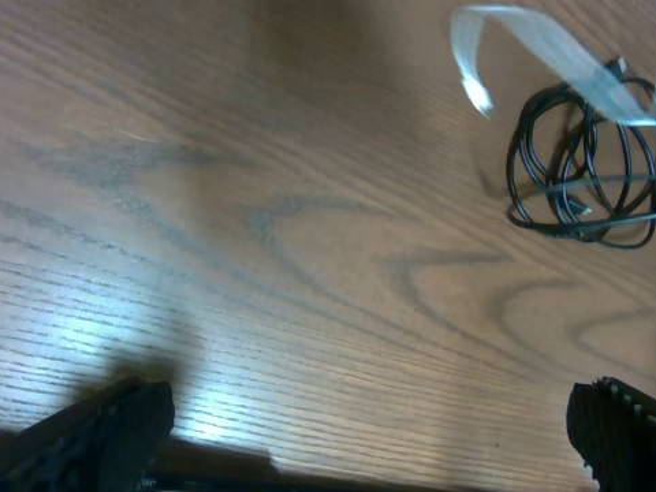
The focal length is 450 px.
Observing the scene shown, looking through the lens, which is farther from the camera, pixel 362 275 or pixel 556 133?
pixel 556 133

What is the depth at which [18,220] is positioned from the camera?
26.2cm

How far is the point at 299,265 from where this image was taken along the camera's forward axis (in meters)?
0.308

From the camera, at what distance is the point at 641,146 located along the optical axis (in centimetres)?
39.3

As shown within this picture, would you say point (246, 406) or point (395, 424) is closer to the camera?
point (246, 406)

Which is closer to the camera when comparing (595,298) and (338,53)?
(338,53)

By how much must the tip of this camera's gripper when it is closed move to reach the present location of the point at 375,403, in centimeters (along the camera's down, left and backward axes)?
(8.6, -2.7, -23.9)

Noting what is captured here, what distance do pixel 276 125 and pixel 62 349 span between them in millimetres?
186

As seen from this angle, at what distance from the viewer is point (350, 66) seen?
30.7cm

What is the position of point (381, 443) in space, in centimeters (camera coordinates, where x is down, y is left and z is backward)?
(15.2, -4.2, -33.8)

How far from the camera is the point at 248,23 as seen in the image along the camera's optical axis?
286 millimetres

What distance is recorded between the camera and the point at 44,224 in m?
0.265

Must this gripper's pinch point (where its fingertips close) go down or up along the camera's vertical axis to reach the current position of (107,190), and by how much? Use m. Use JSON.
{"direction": "up", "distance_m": 0.066}

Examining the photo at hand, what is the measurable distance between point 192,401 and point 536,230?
0.973ft

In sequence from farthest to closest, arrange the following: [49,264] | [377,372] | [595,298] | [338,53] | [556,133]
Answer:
[595,298]
[556,133]
[377,372]
[338,53]
[49,264]

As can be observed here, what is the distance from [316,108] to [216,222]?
10.1cm

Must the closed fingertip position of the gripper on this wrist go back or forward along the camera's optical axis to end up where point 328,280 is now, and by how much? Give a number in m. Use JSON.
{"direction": "forward", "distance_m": 0.220}

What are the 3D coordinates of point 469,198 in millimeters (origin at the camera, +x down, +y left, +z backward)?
(-37, -112, -342)

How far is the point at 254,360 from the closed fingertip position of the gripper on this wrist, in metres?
0.222

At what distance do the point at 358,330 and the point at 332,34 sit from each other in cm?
20.7

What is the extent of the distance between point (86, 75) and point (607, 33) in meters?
0.411

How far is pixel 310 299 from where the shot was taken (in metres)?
0.312

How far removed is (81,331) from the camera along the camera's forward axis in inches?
10.81

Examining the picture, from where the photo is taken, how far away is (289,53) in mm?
295

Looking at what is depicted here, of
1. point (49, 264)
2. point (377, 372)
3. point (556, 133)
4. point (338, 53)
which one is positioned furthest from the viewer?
point (556, 133)

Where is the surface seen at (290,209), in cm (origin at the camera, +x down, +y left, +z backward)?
(-2.4, 2.4, -30.3)

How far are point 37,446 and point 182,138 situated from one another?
237 mm
